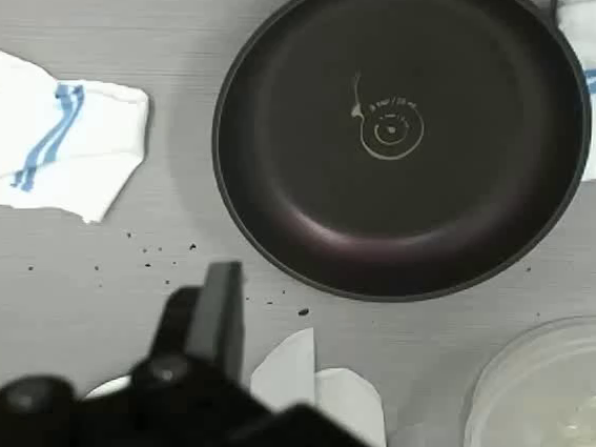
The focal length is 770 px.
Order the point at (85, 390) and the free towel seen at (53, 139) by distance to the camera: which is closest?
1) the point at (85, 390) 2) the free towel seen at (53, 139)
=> 2) the free towel seen at (53, 139)
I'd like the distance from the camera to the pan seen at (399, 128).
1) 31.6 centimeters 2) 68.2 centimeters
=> 2) 68.2 centimeters
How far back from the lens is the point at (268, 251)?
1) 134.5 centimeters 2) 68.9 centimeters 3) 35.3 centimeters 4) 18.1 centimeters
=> 2) 68.9 centimeters
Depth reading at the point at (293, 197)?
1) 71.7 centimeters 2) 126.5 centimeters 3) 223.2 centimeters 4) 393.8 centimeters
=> 1) 71.7 centimeters
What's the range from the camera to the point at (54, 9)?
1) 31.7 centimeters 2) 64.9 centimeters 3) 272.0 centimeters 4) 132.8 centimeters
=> 2) 64.9 centimeters
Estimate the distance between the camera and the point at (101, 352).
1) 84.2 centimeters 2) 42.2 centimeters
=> 1) 84.2 centimeters
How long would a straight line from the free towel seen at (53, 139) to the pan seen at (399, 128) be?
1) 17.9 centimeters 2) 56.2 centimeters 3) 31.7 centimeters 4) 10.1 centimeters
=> 3) 31.7 centimeters
